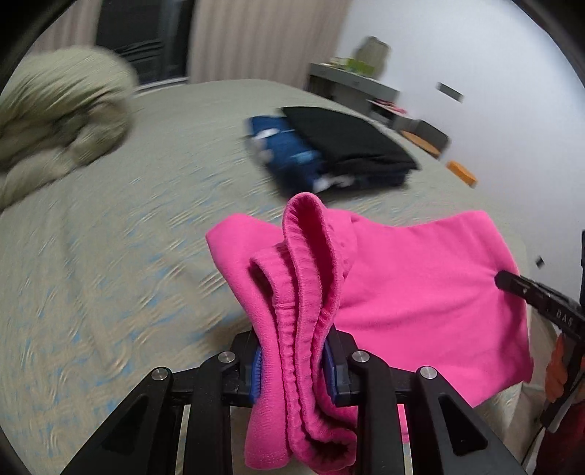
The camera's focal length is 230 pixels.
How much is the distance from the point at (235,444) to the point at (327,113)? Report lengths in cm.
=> Around 57.4 cm
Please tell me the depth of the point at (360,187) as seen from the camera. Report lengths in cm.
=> Around 39.4 cm
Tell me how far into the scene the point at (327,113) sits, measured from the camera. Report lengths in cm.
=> Around 42.6 cm
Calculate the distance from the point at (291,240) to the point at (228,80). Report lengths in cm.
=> Around 143.3 cm
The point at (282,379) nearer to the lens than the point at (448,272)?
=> Yes
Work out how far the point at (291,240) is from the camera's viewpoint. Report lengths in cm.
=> Around 9.7 cm
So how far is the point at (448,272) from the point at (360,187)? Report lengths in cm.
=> Around 27.1 cm
